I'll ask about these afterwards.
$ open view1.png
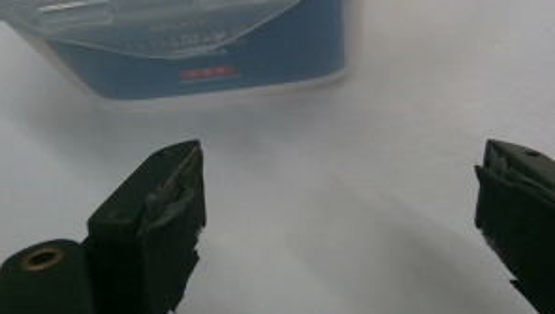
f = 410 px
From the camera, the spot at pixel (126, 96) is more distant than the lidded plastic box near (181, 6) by 2.0 inches.
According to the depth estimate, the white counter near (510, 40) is 6.0 inches from the camera.
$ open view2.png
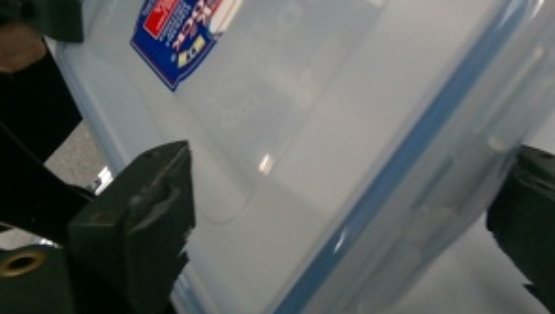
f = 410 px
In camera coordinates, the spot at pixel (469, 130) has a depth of 3.0 inches.
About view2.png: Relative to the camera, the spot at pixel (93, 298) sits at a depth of 2.7 inches.
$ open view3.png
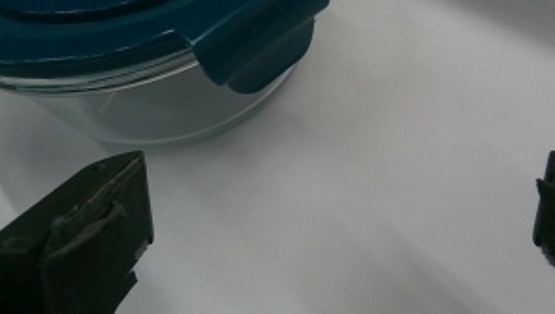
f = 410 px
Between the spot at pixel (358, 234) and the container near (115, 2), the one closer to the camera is the container near (115, 2).
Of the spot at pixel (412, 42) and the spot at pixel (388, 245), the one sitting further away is the spot at pixel (412, 42).
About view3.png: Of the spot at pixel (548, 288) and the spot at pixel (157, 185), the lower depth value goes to the spot at pixel (548, 288).
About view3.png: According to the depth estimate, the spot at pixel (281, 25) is 4.7 inches from the camera.
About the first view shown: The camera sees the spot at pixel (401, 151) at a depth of 5.6 inches.
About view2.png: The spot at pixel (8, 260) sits 2.6 inches from the camera.
